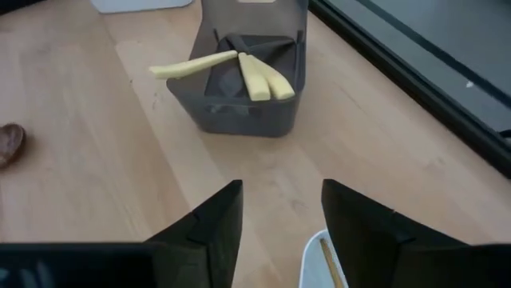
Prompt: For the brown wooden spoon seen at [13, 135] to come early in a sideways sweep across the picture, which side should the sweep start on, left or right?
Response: left

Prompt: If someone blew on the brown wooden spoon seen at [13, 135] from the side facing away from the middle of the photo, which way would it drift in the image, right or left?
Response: right

